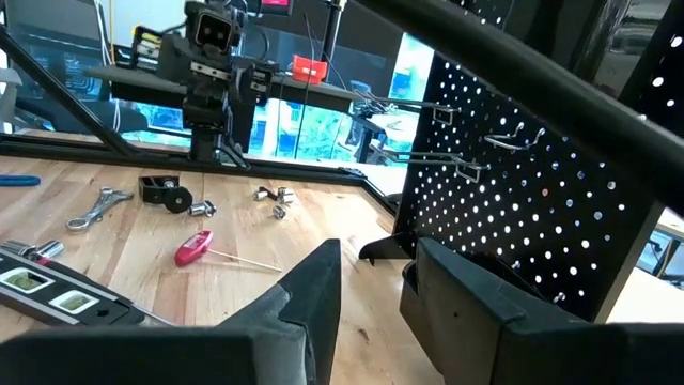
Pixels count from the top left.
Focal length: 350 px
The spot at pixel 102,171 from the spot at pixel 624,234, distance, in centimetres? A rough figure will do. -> I get 73 centimetres.
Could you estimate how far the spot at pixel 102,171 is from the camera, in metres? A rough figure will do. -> That's 0.61 metres.
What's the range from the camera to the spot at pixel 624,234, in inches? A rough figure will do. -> It's about 10 inches away.
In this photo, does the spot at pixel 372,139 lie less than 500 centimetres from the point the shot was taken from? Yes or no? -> Yes.
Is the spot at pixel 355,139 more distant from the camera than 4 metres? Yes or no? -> No.
